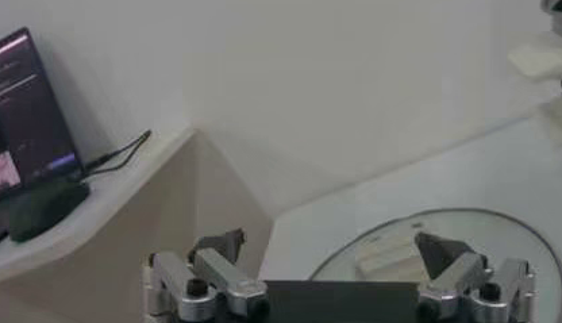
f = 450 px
The distance of pixel <139, 168> from the cover @ <514, 245> is about 45.9 centimetres.
Comparing pixel <418, 168> and the cover @ <514, 245>, the more distant object is pixel <418, 168>.
Along the camera's viewing axis, pixel <530, 143> is 58.3 centimetres out.
